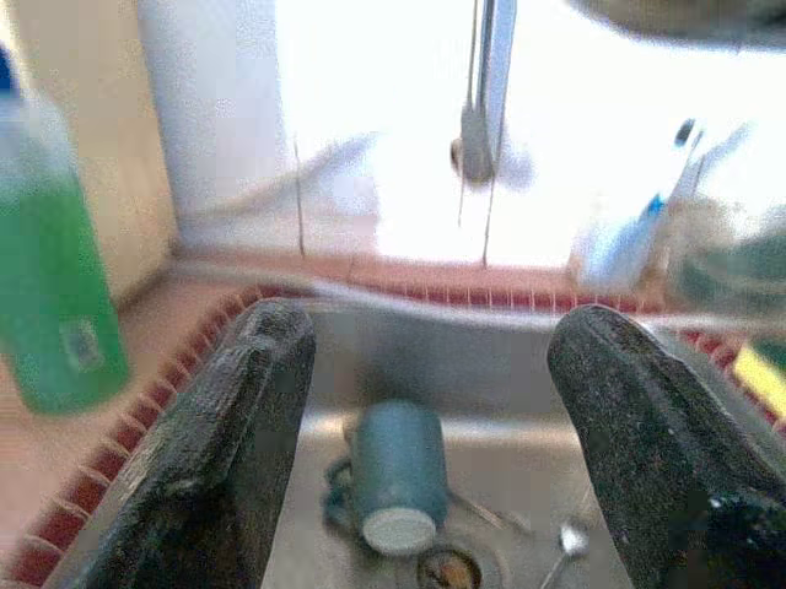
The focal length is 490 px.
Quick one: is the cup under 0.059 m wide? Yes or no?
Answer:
no
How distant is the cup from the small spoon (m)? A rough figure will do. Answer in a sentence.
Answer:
The small spoon and the cup are 0.16 m apart.
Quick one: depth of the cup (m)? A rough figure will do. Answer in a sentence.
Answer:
In camera coordinates, the cup has a depth of 0.37 m.
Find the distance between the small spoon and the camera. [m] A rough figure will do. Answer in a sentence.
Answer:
From where the picture was taken, the small spoon is about 0.40 m away.
